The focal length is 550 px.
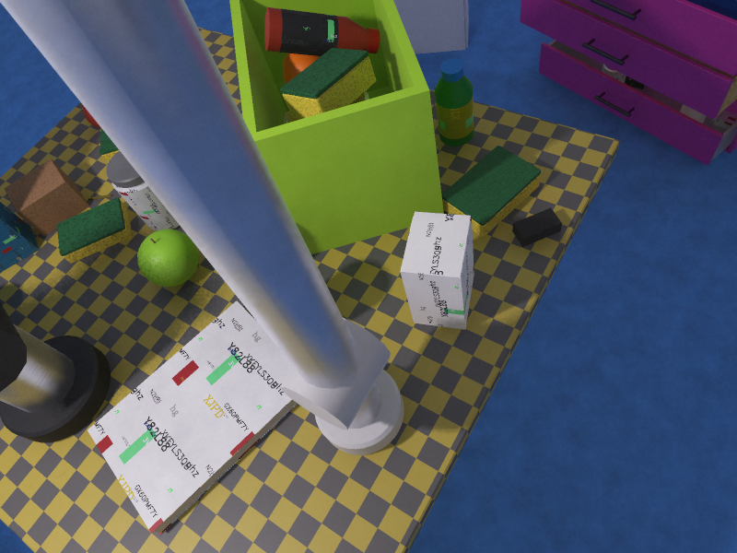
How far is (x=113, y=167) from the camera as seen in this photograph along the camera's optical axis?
759 mm

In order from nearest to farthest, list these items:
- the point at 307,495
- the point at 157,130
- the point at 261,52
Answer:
the point at 157,130, the point at 307,495, the point at 261,52

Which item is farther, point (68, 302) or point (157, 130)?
point (68, 302)

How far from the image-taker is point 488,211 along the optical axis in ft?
2.329

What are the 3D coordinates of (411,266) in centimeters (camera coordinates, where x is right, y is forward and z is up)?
(4.5, 57.9, 1.0)

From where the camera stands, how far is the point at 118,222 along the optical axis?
0.831m

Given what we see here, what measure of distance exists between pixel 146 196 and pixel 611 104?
4.857 ft

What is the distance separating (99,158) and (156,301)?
1.129ft

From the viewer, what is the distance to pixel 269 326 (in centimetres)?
38.4

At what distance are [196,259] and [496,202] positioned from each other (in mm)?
411

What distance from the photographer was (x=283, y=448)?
0.634m

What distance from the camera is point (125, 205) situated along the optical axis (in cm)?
88.5

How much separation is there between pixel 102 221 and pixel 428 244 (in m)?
0.532

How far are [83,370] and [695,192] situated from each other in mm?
1610

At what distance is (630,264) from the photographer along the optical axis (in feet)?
4.943

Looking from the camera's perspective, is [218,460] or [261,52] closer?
[218,460]

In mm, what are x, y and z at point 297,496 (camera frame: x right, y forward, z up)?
(-78, 604, -240)

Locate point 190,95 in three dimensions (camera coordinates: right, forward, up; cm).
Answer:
(-7.2, 22.4, 7.3)

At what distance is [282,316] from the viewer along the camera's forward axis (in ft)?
1.206

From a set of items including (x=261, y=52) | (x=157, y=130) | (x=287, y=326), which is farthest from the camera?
(x=261, y=52)

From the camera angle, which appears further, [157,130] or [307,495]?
[307,495]

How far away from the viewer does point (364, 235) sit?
75.5 centimetres

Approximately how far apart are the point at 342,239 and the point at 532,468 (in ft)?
2.766
